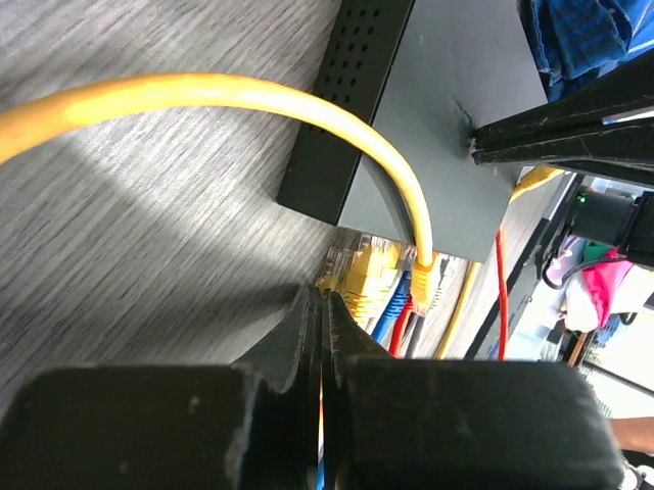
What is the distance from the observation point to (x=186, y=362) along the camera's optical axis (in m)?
0.12

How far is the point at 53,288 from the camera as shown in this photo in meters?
0.09

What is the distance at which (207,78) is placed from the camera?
77 mm

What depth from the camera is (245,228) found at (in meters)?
0.12

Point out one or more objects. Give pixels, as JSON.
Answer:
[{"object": "yellow cable", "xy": [235, 92]}]

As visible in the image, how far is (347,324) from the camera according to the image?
0.11 meters

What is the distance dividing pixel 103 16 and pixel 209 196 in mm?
46

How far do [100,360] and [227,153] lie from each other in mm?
62

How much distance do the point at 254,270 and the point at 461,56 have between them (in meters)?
0.10

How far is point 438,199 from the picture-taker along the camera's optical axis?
0.16 m

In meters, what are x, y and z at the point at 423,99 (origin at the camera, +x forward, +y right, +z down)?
(0.124, 0.030, -0.046)

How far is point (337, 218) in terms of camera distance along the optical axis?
0.368ft

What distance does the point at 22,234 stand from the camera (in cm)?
7.8

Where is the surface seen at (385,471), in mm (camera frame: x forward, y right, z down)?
(29, 4, 16)

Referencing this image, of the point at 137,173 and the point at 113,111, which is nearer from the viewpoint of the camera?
the point at 113,111

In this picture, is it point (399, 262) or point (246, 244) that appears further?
point (399, 262)

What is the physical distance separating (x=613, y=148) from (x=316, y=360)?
4.53 inches
